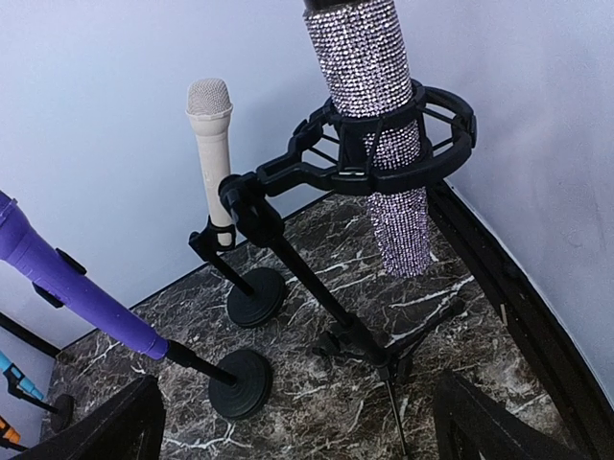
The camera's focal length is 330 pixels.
**The tripod stand at (365, 335) is how far from the camera (m)?**
It's about 0.264 m away.

**How far away from the viewer does the glittery silver microphone at (368, 79) sit (m)?**
Its depth is about 0.127 m.

**what depth is the purple microphone at (66, 287) at
In m, please.**
Around 0.221 m.

